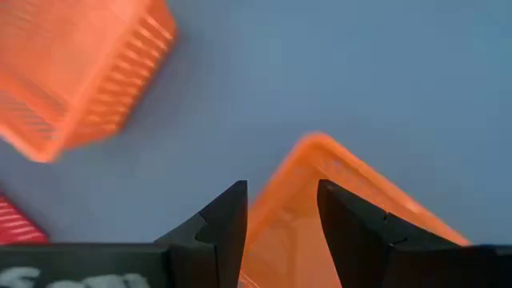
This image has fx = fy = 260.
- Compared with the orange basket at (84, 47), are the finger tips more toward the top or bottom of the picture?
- bottom
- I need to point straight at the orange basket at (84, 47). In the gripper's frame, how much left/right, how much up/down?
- 14.1 centimeters left, 5.7 centimeters up
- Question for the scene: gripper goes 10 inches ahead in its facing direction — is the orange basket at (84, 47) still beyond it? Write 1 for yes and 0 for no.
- 0
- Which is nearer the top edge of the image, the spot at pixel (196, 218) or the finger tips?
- the finger tips
